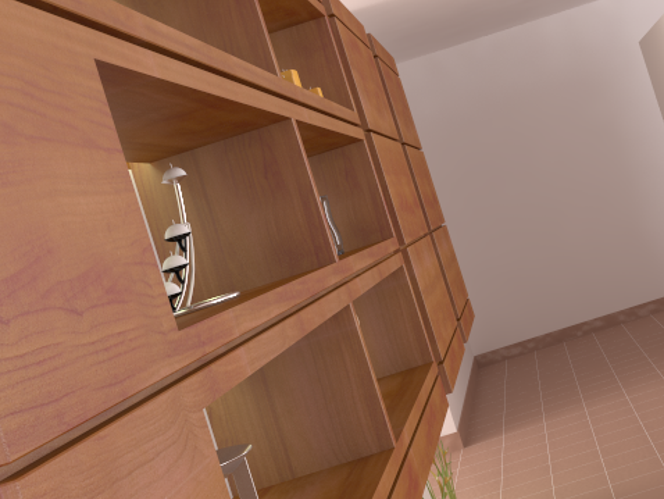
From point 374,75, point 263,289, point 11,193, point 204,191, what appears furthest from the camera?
point 374,75

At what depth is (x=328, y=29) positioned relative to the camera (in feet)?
10.6

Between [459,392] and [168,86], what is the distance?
6360 millimetres

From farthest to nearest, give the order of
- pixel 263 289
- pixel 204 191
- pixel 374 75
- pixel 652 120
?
pixel 652 120
pixel 374 75
pixel 204 191
pixel 263 289

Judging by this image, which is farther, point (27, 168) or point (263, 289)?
point (263, 289)

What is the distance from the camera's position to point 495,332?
9.76 meters

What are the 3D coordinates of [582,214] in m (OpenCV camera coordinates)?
(1.98, -0.27, 9.61)

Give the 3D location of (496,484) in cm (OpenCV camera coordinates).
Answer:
(77, 109, 574)

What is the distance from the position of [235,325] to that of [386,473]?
2.40 feet

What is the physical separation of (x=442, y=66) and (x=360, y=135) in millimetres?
6701

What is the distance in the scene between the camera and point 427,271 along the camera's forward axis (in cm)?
382

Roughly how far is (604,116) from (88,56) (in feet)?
28.7

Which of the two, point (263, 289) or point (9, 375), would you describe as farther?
point (263, 289)

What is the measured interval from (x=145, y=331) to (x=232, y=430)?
1.17m

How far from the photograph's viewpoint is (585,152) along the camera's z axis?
9583 millimetres

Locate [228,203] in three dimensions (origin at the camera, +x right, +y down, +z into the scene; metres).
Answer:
(-0.18, -0.08, 2.21)

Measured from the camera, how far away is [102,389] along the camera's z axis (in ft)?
3.10

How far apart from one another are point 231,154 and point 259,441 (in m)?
0.51

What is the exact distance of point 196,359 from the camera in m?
1.20

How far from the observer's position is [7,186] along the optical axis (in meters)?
0.89

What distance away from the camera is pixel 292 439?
2.21 metres

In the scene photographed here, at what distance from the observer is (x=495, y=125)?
967 cm

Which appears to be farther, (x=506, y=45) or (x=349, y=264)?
(x=506, y=45)
